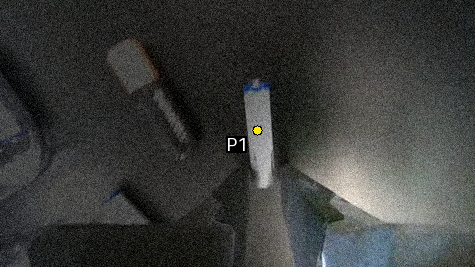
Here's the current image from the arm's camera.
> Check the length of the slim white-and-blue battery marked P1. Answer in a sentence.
In the real world, the longest dimension of the slim white-and-blue battery marked P1 is about 4.8 cm.
